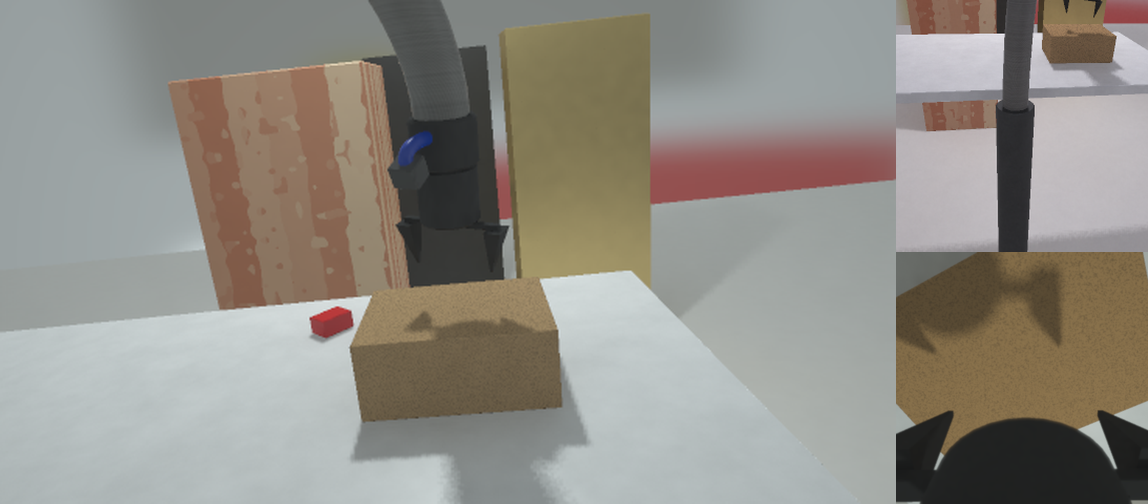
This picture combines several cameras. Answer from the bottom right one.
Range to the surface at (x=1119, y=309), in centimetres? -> 15.7 centimetres
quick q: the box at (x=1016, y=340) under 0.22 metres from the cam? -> yes
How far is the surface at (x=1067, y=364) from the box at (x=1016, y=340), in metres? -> 0.045 metres
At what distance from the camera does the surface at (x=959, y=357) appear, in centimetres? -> 16.7 centimetres
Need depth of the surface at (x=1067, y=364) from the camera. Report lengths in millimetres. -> 174 millimetres
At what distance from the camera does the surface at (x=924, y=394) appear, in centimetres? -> 18.0 centimetres
